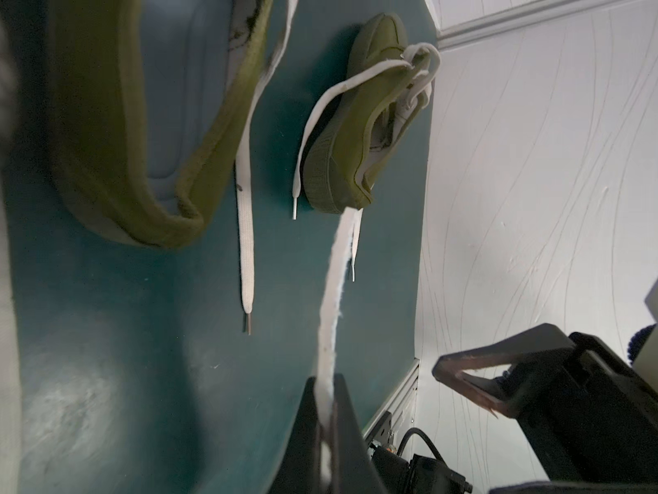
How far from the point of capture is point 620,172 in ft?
1.669

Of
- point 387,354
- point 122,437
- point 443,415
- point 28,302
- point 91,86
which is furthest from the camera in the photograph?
point 443,415

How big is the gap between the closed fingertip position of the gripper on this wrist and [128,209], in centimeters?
9.3

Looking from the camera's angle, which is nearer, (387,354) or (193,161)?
(193,161)

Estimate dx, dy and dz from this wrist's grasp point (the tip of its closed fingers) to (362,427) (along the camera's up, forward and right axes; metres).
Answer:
(-0.226, 0.362, 0.056)

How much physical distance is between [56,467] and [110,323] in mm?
66

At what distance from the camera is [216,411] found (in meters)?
0.212

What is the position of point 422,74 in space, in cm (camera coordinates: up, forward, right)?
(16.1, 27.5, 9.3)

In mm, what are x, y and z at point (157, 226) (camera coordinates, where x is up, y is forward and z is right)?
(7, 100, -63)

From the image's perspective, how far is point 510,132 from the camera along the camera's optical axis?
0.588 m

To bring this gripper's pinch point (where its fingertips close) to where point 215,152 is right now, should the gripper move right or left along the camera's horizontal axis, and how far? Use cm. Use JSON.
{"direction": "left", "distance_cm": 5.2}

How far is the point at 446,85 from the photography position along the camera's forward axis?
0.646 metres

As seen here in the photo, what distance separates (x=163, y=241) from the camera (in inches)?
4.26

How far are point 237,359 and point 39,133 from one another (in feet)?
0.585

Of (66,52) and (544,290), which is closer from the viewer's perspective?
(66,52)

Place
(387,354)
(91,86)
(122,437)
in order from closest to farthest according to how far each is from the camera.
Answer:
(91,86)
(122,437)
(387,354)

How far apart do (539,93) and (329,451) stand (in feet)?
2.399

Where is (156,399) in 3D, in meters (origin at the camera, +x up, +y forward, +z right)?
(-0.090, 0.173, -0.109)

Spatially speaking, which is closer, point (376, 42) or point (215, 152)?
point (215, 152)

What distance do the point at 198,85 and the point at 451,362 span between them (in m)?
0.233

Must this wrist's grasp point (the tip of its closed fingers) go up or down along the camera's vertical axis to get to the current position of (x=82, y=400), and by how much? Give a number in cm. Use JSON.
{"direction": "down", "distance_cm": 2.6}

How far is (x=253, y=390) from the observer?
24.2cm

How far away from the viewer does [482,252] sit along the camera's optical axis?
2.064 feet

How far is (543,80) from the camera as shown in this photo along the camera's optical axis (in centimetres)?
55.7

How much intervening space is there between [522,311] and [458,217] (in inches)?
8.87

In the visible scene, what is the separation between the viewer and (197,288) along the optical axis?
18.8 cm

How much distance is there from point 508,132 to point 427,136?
16.4 centimetres
